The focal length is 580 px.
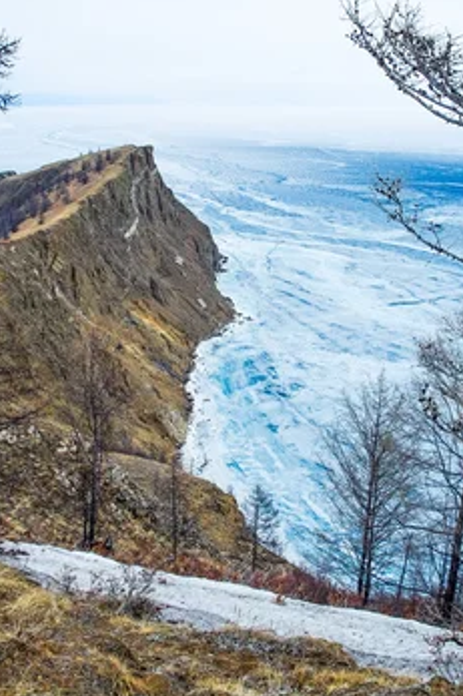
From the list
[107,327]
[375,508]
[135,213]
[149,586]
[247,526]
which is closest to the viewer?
[149,586]

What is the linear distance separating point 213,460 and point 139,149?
153 ft

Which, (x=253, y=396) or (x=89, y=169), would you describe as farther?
(x=89, y=169)

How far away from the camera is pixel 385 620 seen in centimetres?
907

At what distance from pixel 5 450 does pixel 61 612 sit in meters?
14.1

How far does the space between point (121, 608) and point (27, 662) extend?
2348 mm

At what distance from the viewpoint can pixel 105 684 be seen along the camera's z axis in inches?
177

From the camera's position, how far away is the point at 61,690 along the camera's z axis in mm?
4270

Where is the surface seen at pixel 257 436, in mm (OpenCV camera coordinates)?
(1812, 6141, 41612)

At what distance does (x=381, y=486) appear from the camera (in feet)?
56.3

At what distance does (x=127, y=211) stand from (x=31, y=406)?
40445mm

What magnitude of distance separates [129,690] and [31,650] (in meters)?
0.95

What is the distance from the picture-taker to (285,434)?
4238 centimetres

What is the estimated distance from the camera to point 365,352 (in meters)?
60.5

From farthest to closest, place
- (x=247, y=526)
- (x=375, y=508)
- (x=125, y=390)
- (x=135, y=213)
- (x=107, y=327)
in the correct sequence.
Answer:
(x=135, y=213)
(x=107, y=327)
(x=125, y=390)
(x=247, y=526)
(x=375, y=508)

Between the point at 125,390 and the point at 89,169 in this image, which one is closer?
the point at 125,390

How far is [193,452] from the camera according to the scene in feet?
121

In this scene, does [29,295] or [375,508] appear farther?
[29,295]

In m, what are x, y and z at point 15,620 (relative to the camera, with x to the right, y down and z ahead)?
(-2.03, 2.54, 5.58)

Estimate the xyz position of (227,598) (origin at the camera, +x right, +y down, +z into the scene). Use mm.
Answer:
(-70, 3766, 9065)

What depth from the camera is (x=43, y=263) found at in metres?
39.7

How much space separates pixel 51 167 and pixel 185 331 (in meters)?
36.7

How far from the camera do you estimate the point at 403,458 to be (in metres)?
15.1
